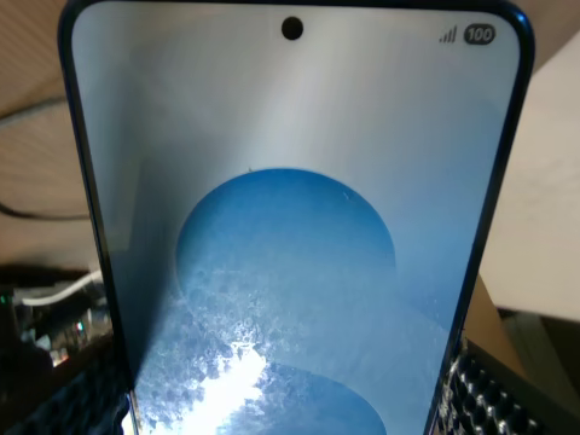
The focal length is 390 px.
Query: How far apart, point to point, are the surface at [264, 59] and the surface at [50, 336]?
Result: 59.8 cm.
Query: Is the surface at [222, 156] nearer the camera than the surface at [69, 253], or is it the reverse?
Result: The surface at [222, 156].
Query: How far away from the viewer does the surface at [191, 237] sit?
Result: 7.5 cm.
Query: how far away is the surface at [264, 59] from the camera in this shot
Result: 6.4 cm.
